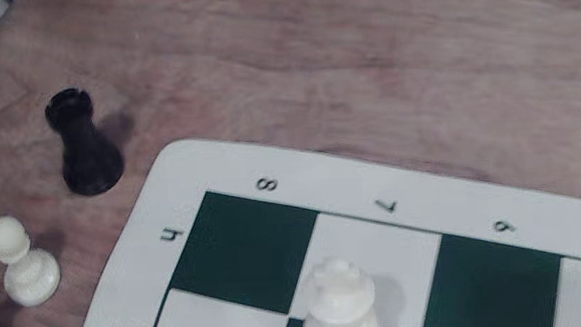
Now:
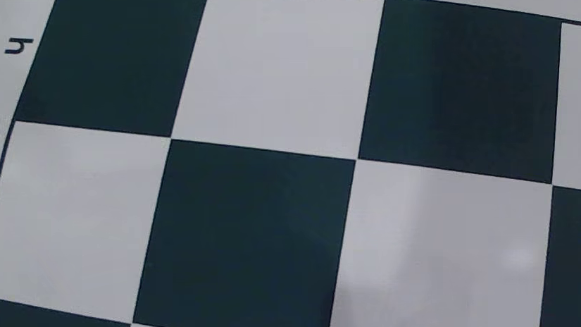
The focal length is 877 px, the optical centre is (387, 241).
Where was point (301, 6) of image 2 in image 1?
[383, 235]
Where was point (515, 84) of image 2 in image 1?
[528, 298]
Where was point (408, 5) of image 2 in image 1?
[456, 240]
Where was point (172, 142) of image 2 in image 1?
[289, 319]
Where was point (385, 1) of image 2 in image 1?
[442, 236]
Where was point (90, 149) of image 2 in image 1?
[228, 316]
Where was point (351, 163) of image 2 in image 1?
out of view
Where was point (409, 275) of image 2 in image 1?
out of view
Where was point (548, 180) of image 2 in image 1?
out of view
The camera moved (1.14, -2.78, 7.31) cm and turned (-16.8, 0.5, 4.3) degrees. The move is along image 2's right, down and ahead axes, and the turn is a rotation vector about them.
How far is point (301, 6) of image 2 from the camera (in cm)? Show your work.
Same point in image 1: (383, 235)
Lens distortion: too large to triangulate
Estimated depth ≈ 17.3 cm
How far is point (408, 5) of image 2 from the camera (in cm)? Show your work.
Same point in image 1: (456, 240)
Lens distortion: too large to triangulate
Estimated depth ≈ 17.3 cm
